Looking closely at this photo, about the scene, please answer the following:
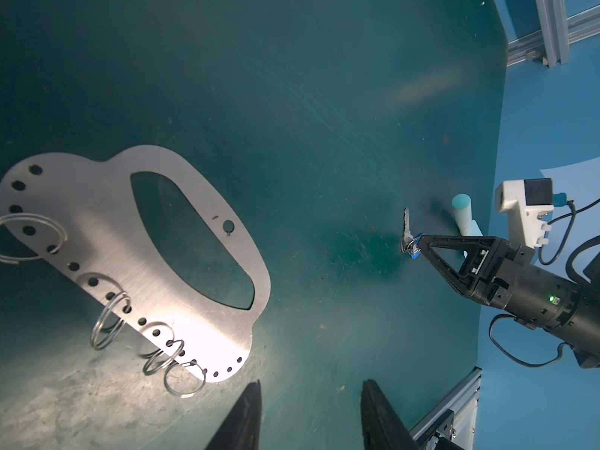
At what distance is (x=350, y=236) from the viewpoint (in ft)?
0.81

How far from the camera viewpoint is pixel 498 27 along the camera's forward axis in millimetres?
516

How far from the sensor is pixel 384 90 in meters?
0.28

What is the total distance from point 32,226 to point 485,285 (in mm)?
351

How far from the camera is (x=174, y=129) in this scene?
0.486 ft

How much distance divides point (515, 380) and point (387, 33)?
706 millimetres

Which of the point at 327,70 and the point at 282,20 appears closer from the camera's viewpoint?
the point at 282,20

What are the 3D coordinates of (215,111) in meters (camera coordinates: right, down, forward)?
(-0.051, -0.063, 0.163)

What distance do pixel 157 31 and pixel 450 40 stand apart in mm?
403

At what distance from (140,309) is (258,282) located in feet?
0.24

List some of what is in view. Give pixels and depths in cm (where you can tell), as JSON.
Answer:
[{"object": "wire ring", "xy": [108, 324]}, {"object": "table", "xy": [345, 117], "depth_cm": 23.8}, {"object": "keyring", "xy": [59, 228]}]

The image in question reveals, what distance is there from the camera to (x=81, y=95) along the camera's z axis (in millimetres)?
124

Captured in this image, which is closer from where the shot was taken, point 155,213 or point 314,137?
point 155,213

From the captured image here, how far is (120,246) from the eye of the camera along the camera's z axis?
13.1 centimetres

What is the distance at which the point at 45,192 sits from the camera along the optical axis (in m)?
0.12

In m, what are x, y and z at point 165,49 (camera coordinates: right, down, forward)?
(-0.071, -0.086, 0.146)

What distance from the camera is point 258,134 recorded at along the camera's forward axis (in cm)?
18.1

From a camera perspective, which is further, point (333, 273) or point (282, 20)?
point (333, 273)
